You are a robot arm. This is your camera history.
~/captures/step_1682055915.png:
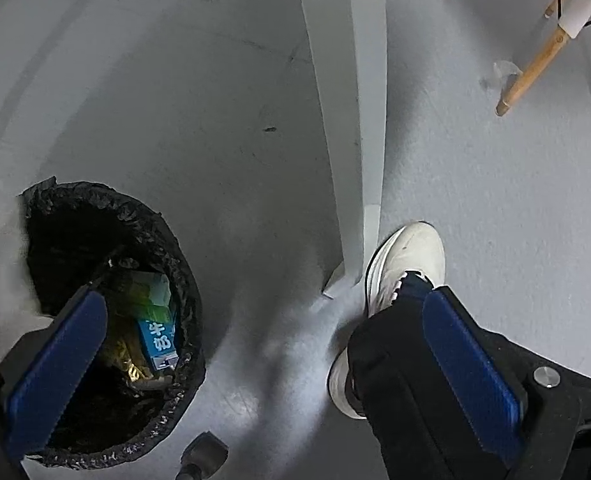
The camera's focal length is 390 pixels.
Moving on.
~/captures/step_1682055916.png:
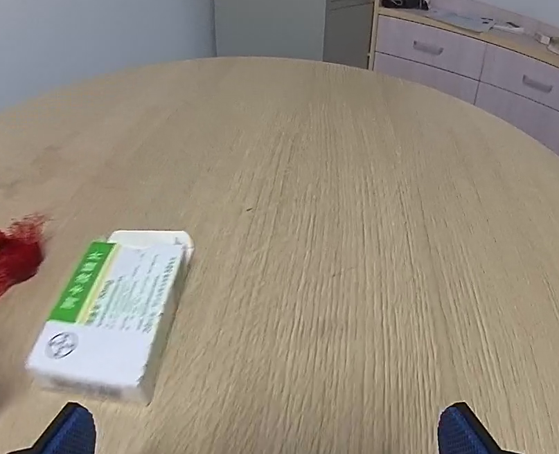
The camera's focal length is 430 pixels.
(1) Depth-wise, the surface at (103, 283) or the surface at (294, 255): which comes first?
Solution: the surface at (103, 283)
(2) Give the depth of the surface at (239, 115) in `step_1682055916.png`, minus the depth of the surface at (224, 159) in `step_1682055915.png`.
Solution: -181mm
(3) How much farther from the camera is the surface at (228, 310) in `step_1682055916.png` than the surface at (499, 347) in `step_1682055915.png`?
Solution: 139mm
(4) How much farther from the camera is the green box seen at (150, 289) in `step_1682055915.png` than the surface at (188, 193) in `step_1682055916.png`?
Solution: 132mm
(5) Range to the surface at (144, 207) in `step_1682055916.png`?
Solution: 304mm
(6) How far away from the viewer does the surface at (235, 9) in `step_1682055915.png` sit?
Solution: 713mm
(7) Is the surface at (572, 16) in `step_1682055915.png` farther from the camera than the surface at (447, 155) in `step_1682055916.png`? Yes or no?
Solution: yes
